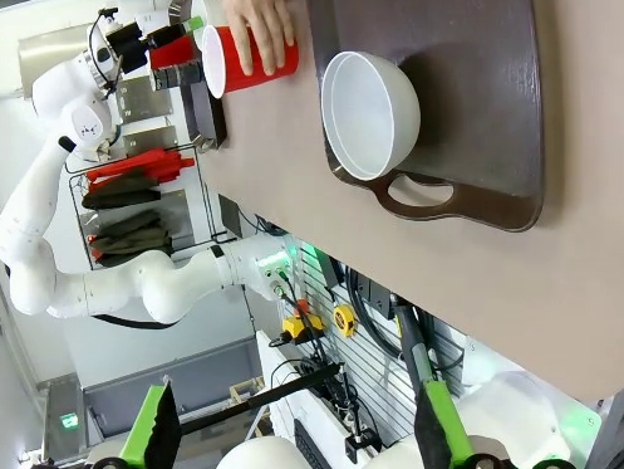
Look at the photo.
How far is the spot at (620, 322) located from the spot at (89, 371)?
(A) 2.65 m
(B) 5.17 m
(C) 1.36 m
(B) 5.17 m
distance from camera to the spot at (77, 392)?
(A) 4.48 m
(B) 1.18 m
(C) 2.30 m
(A) 4.48 m
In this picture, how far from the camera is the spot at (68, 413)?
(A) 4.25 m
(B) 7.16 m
(A) 4.25 m
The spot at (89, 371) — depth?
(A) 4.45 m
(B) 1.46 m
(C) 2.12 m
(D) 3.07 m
(A) 4.45 m
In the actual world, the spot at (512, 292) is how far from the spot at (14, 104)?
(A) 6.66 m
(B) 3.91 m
(B) 3.91 m
